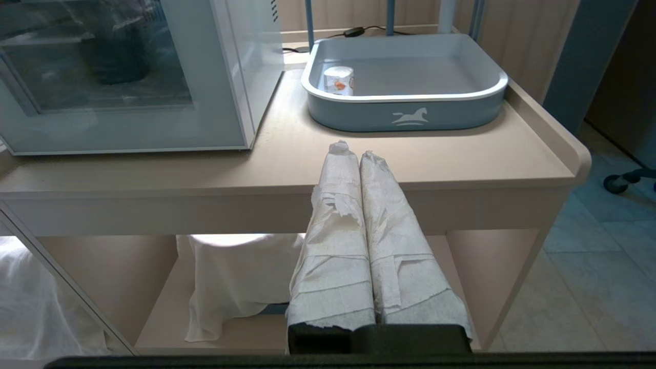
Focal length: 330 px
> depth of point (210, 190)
Close to 45.4 cm.
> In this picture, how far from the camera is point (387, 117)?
Point (387, 117) sits about 52.0 cm away.
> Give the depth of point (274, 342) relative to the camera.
The camera is 78.4 cm from point (274, 342).
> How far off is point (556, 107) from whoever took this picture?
Estimated at 182.2 cm.
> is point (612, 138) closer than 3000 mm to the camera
Yes
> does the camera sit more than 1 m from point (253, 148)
No
